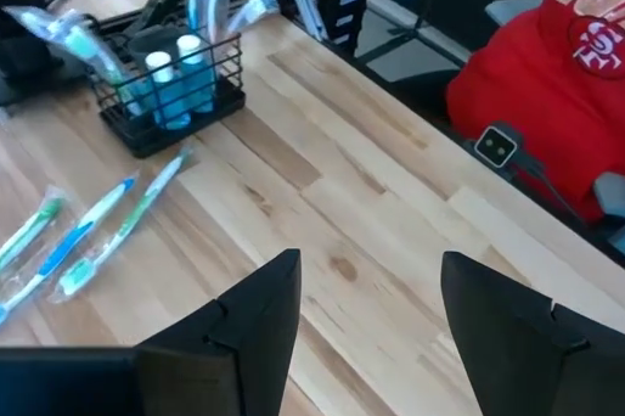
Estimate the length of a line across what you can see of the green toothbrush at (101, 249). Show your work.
Actual size ≈ 16.9 cm
Opposite edges: (54, 300), (178, 170)
Apparent size = √((178 - 54)² + (300 - 170)²) = 180 px
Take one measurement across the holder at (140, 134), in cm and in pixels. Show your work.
Actual size ≈ 11.6 cm
Opposite edges: (154, 27), (188, 135)
Apparent size = √((188 - 154)² + (135 - 27)²) = 113 px
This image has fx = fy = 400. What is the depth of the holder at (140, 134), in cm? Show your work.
Depth = focal length · actual size / apparent size = 400 · 11.6 / 113 = 41.1 cm
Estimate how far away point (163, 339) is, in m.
0.062
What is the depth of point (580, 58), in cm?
67.3
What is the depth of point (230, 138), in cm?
47.6
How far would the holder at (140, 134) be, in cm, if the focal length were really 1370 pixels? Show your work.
Depth = focal length · actual size / apparent size = 1370 · 11.6 / 113 = 140.6 cm
